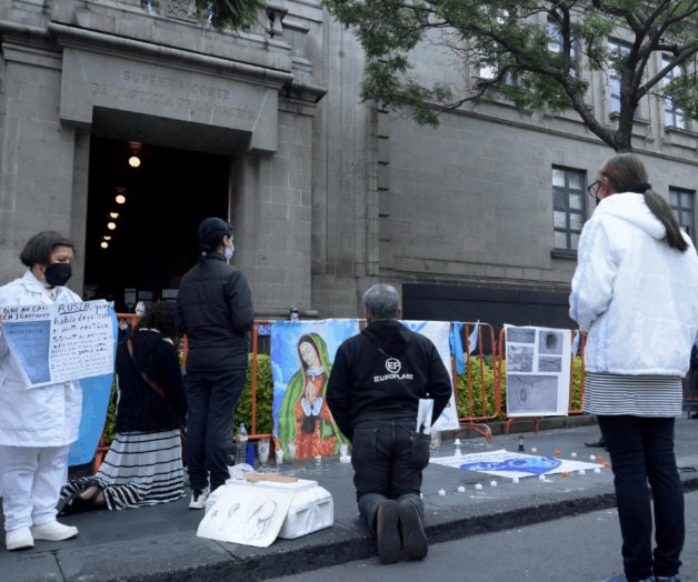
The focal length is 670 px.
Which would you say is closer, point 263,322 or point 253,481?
point 253,481

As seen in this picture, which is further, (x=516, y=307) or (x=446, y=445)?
(x=516, y=307)

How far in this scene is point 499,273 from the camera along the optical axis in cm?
1666

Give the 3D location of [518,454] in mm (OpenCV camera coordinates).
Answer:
(2012, 1946, 7957)

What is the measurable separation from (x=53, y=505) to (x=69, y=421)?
1.84ft

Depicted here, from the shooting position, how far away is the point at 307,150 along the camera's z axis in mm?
12656

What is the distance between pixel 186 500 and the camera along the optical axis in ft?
18.2

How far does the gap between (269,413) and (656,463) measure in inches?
199

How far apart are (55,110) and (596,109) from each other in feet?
47.6

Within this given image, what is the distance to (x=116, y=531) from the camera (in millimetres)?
4668

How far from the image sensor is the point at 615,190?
364 cm

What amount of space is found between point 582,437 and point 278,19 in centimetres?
902

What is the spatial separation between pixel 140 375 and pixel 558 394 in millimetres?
6961

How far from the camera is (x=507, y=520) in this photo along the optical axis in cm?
504

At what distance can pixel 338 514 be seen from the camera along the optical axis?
504 cm

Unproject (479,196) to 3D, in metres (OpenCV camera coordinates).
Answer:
(3.25, -2.37, 16.69)

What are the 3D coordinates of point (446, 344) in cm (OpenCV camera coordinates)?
(131, 73, 906)

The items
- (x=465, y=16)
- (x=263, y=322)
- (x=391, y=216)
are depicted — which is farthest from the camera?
(x=391, y=216)

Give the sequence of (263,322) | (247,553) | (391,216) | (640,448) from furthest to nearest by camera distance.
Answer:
(391,216) > (263,322) > (247,553) > (640,448)

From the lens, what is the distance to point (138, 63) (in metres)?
11.0

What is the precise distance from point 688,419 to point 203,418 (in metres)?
10.7

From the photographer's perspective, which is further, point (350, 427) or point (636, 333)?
point (350, 427)

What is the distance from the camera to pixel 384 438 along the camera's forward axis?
4406 millimetres
